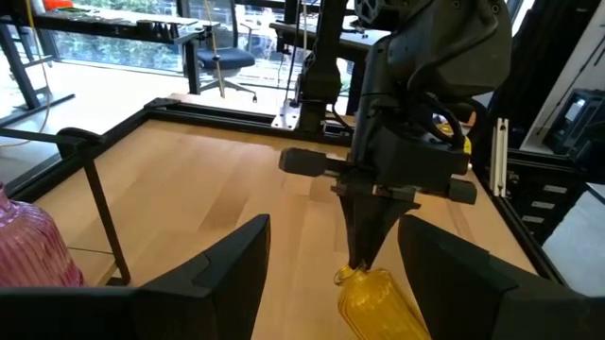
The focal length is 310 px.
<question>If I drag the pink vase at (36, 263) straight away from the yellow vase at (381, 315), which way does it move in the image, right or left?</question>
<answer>Left</answer>
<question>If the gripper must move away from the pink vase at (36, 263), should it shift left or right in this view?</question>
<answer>Right</answer>
